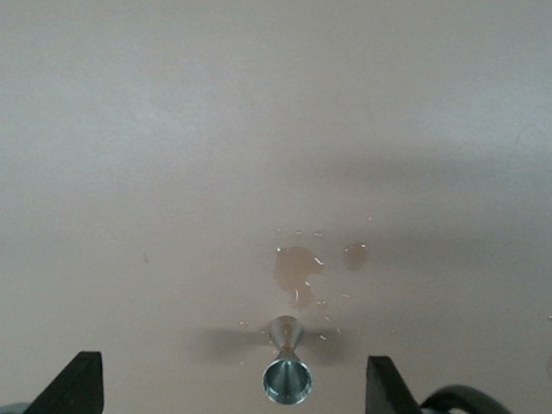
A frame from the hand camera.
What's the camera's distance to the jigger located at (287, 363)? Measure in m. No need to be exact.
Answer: 0.45
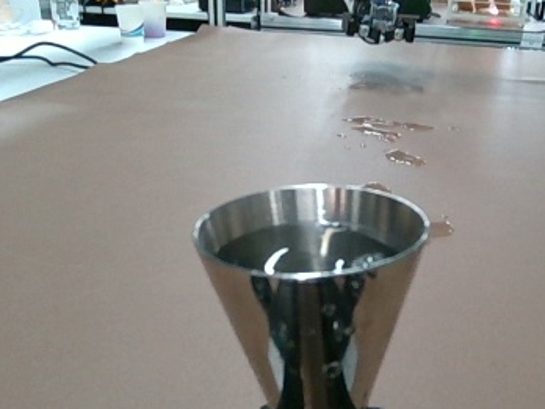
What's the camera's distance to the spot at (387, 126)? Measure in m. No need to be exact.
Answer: 0.81
